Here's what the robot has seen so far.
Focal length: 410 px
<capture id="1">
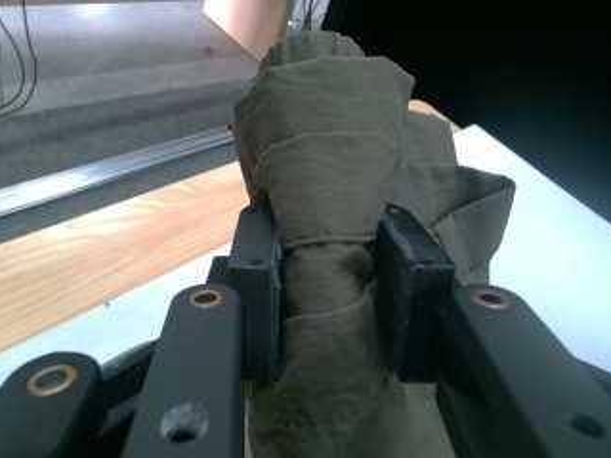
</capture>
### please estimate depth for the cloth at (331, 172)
0.093m

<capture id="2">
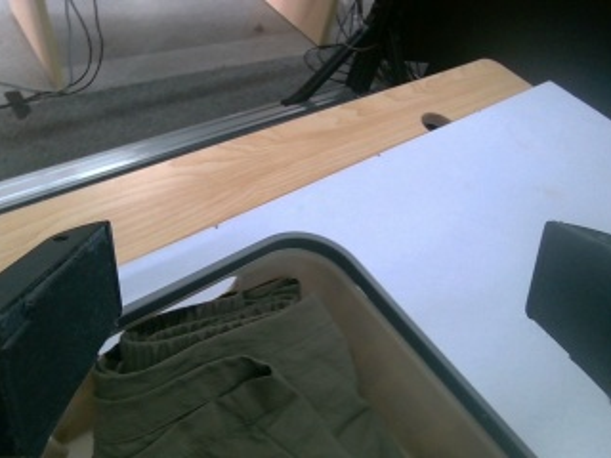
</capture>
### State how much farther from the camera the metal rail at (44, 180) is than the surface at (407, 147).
0.648m

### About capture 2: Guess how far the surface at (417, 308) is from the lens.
0.336m

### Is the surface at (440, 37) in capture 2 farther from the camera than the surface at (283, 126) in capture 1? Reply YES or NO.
YES

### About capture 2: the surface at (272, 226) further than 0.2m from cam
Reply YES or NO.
YES

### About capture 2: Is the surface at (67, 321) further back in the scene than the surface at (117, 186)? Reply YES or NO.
NO

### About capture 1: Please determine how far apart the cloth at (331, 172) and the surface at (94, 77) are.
1.743m

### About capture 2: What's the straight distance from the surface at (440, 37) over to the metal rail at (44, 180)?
1.338m

